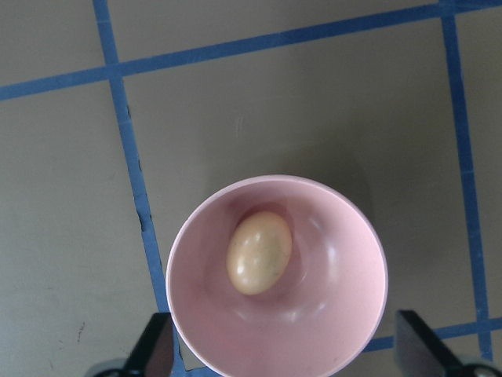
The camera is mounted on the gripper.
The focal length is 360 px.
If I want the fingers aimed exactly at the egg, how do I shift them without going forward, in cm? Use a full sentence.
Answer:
The sideways and vertical offset from the gripper's axis to the egg is 0.8 centimeters to the left and 0.5 centimeters up.
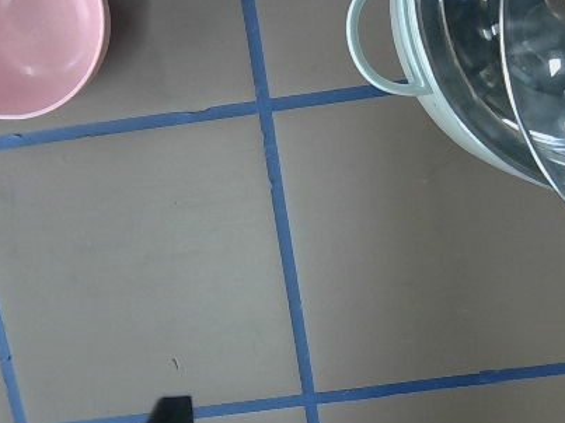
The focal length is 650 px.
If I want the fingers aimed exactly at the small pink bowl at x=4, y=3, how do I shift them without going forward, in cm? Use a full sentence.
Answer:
The sideways and vertical offset from the gripper's axis to the small pink bowl is 25.0 centimeters to the left and 14.9 centimeters up.
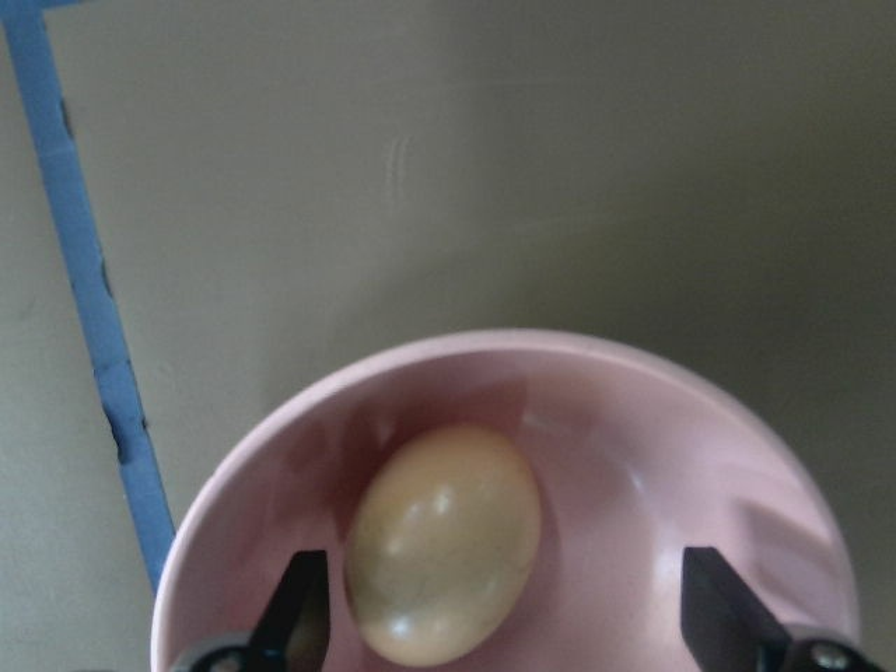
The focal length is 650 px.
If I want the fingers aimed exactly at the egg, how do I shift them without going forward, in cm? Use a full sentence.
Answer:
The sideways and vertical offset from the gripper's axis to the egg is 1.4 centimeters to the left and 2.0 centimeters up.
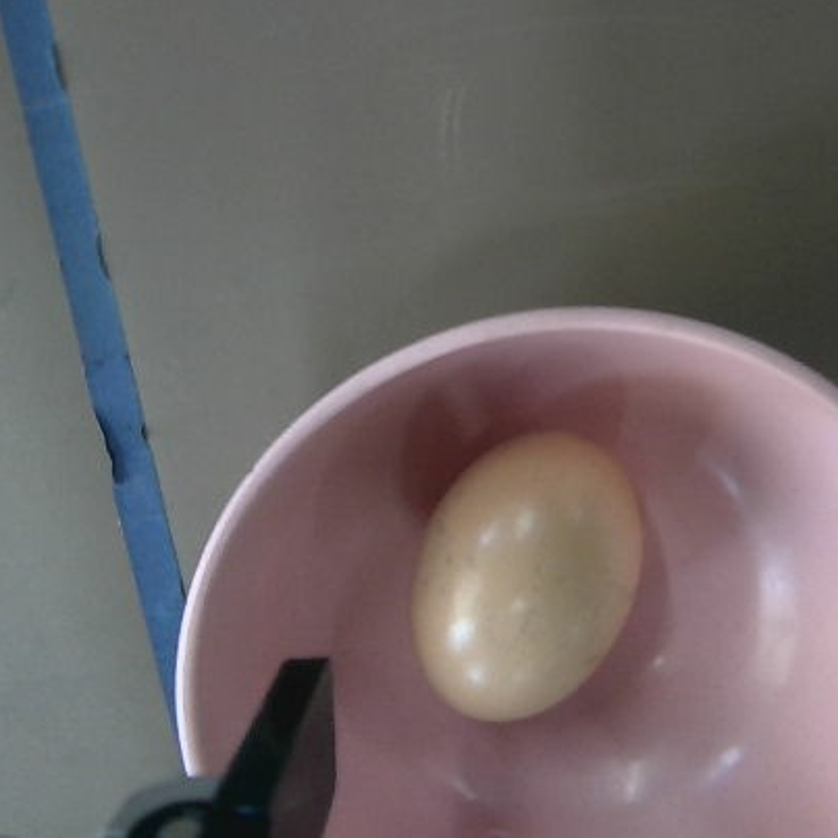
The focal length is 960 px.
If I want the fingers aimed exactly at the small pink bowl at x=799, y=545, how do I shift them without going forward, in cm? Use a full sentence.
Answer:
The sideways and vertical offset from the gripper's axis to the small pink bowl is 4.3 centimeters to the right and 1.5 centimeters up.
